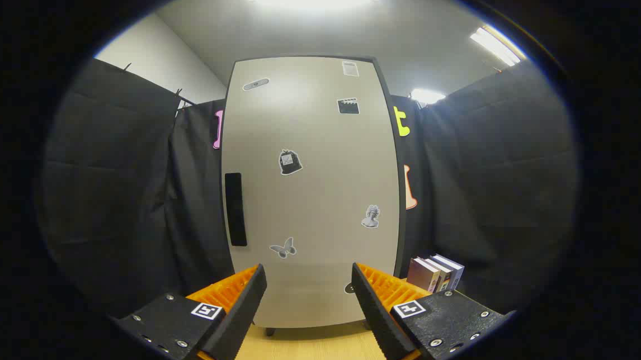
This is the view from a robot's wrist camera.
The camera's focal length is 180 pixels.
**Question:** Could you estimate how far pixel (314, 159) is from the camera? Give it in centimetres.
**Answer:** 31.9 cm.

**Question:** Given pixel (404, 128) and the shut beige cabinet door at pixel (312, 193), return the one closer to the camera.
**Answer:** The shut beige cabinet door at pixel (312, 193).

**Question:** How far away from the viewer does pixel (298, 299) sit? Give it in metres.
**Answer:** 0.297 m.

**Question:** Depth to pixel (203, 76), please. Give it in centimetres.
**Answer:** 138.3 cm.

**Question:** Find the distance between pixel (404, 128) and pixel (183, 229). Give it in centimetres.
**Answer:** 150.5 cm.

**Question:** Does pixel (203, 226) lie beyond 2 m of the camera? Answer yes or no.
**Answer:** No.

